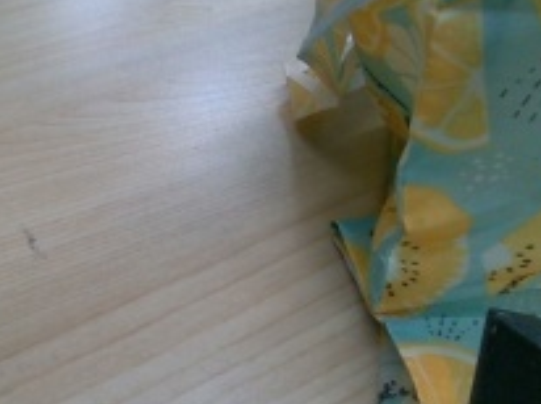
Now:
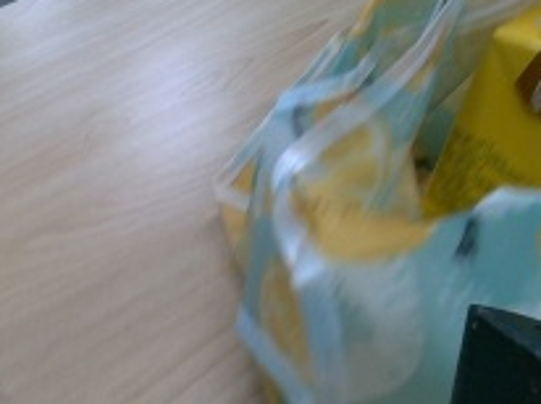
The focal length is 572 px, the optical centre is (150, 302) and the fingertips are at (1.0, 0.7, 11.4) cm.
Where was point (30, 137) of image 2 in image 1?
[97, 12]
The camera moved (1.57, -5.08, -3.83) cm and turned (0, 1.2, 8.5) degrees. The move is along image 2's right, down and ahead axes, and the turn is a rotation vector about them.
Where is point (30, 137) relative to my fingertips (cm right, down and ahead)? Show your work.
Match in image 1: (97, 12)
Lens distortion: small
Corrected for the turn = (97, 12) rotated by (0, -1.2, -8.5) degrees = (42, 23)
Shift in y = 23 - 137 = -114 px
Pixels from centre = 23 - 302 = -279 px
Depth = (focal length * move down - pixels from centre * move ahead) / shift = (572 * (-5.08) - (-279) * (-3.83)) / (-114) = (-2905.76 - 1068.57) / (-114) = -3974.33 / (-114) = 34.9 cm
Right of the camera = (x - centre x) * depth / focal length = (30 - 150) * 34.9 / 572 = -7.3 cm
Down from the camera = (y - centre y) * depth / focal length = (137 - 302) * 34.9 / 572 = -10.1 cm
From the fingertips = (right, down, depth) - fingertips = (-7.3, -10.1, 34.9) - (1.0, 0.7, 11.4) = (-8.3, -10.8, 23.5) cm
Between the fingers? no
